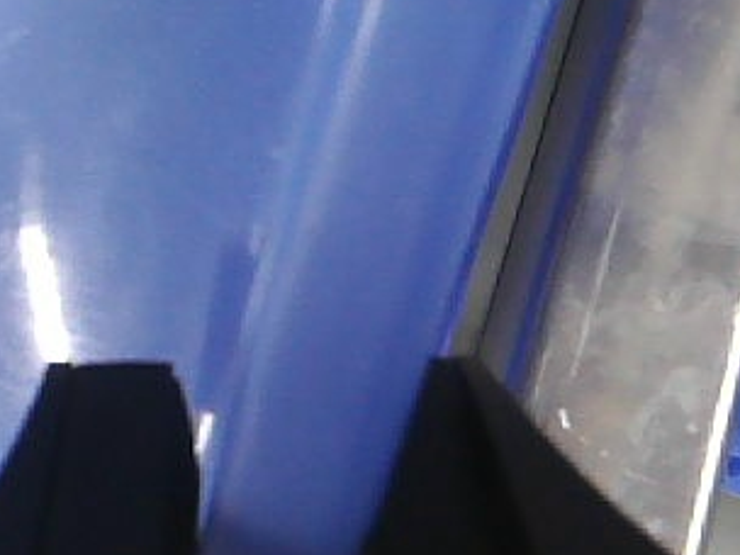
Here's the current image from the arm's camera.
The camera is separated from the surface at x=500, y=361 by 0.222 metres.
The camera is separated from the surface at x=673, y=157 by 0.228 metres.
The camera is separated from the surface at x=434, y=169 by 0.106 metres.
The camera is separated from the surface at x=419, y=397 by 0.102 metres.
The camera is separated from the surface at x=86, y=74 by 0.172 metres.
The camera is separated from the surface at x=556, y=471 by 0.092 metres.
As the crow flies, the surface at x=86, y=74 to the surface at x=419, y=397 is 0.092 metres.
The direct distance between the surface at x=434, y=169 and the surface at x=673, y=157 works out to 0.133 metres.
